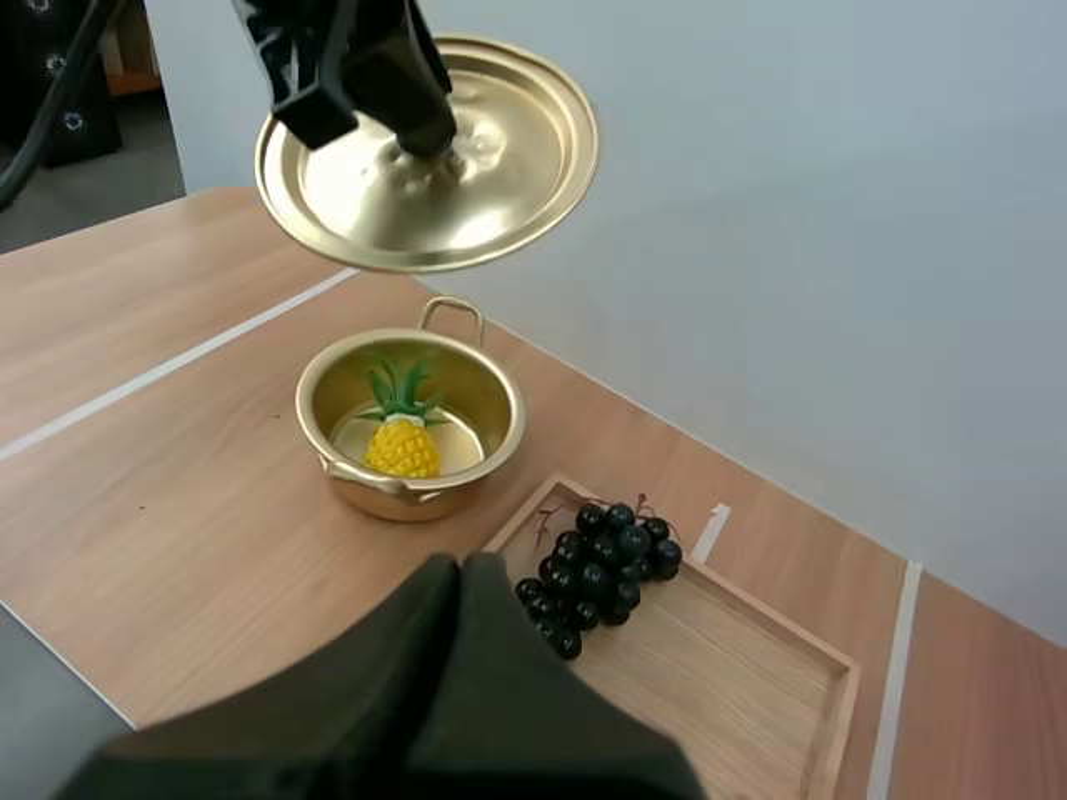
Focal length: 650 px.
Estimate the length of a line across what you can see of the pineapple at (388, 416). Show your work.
Actual size ≈ 6.7 cm
Edge pixels: (359, 415), (442, 420)
Apparent size = √((442 − 359)² + (420 − 415)²) = 83 px
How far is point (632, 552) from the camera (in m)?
0.429
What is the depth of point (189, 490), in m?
0.462
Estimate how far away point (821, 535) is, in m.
0.559
